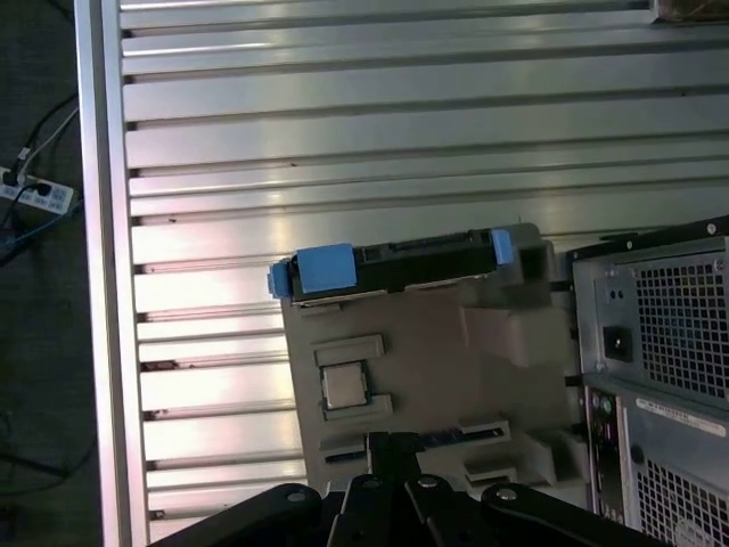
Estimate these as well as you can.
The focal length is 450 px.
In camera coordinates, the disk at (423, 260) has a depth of 21.8 cm.
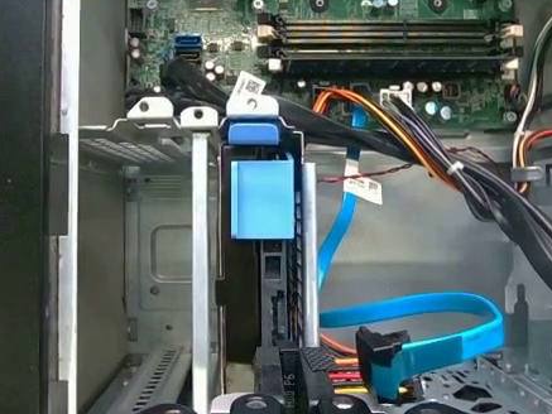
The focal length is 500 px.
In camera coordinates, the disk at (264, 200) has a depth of 16.7 cm.
